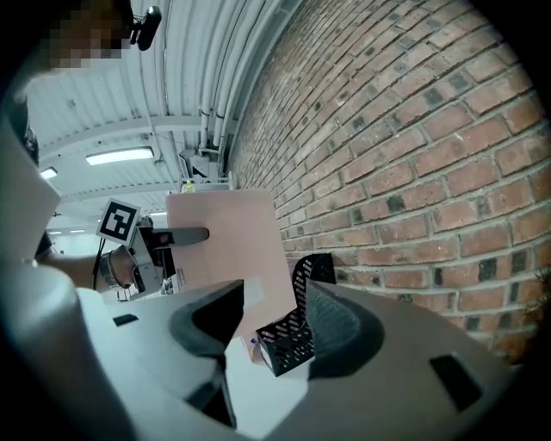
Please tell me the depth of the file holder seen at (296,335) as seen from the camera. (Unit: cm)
27.3

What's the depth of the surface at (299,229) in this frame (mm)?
551

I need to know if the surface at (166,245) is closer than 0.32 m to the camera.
yes

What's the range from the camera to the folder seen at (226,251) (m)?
0.252

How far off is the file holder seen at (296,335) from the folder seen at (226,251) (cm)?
29.1

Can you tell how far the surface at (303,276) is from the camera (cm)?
41.0

